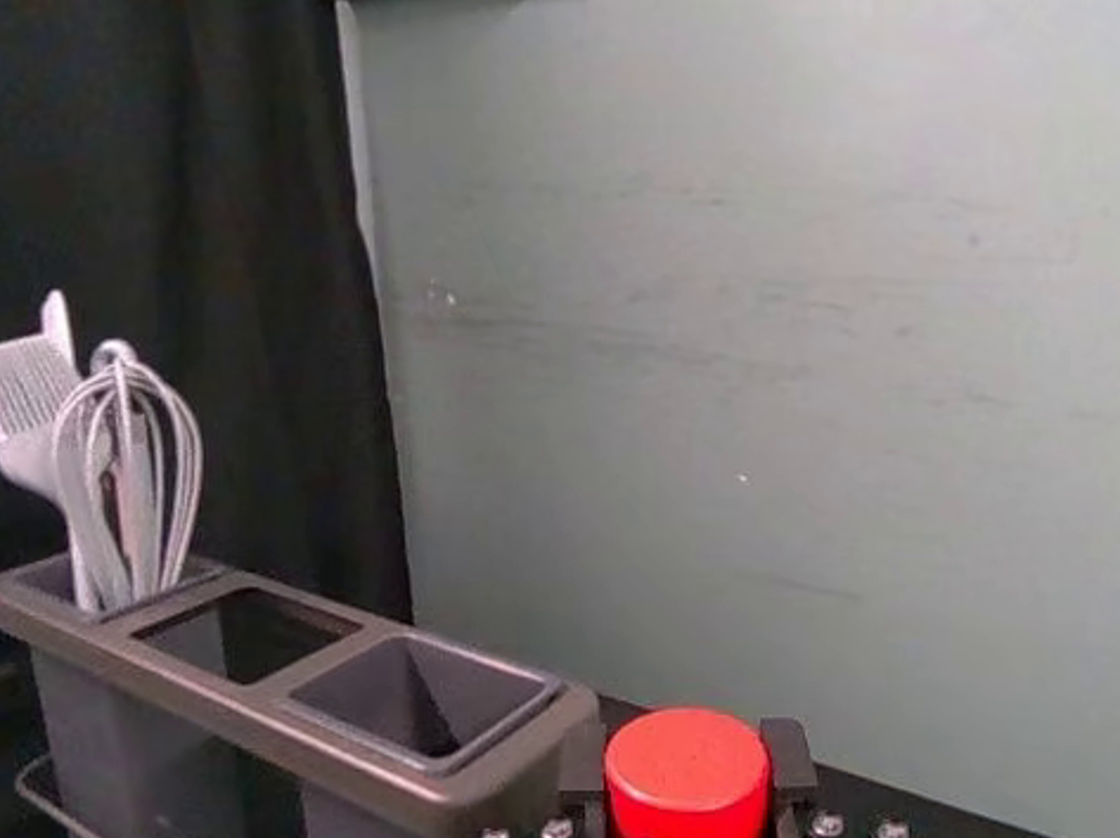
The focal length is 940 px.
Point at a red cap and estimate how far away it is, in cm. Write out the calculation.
Pixel: (690, 810)
Edges: (607, 814), (770, 814)
Apparent size = 770 - 607 = 163 px
Physical size ≈ 2.5 cm
Depth = focal length · physical size / apparent size = 940 · 2.5 / 163 = 14.4 cm
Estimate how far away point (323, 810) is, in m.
0.256
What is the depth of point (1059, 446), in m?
0.674
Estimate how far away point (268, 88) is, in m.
0.880
